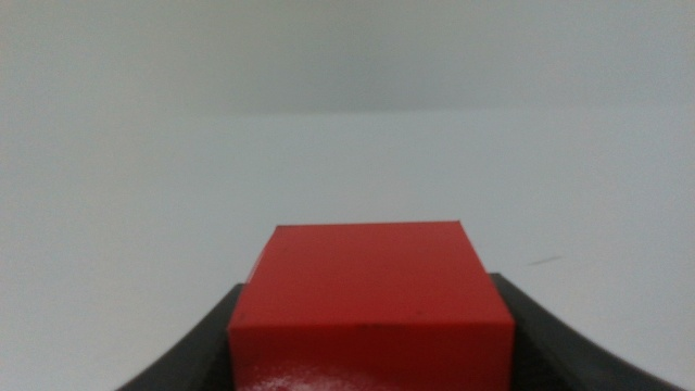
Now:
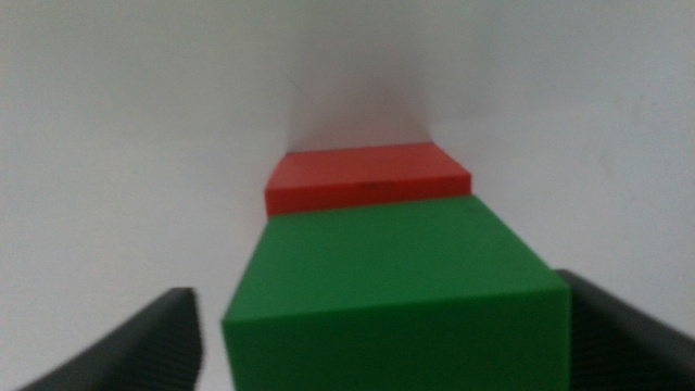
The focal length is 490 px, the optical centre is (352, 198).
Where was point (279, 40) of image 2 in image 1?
[483, 104]
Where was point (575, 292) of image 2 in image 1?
on the gripper
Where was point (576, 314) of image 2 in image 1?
on the gripper
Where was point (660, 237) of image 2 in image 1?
out of view
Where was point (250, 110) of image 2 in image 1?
[452, 153]
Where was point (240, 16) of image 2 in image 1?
[457, 84]
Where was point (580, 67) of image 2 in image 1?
out of view
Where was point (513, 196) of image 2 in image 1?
[645, 237]
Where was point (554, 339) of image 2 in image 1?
on the gripper
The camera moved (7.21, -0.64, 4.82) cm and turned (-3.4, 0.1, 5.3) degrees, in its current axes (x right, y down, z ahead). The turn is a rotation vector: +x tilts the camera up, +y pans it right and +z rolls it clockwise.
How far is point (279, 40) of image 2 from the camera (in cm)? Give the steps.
Match in image 1: (483, 104)
Lens distortion: small
Corrected for the turn = (483, 104) rotated by (3.4, -0.1, -5.3) degrees = (473, 62)
Parallax in x = 473 − 279 = 194 px
Pixels from centre = 473 − 352 = 121 px
Depth = (focal length × move right − pixels from centre × move ahead) / parallax = (490 × 7.21 − 121 × 4.82) / 194 = (3532.9 − 583.22) / 194 = 2949.68 / 194 = 15.2 cm
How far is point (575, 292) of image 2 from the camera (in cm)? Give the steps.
Match in image 1: it moves with the camera, so can't triangulate
Depth ≈ 9.6 cm
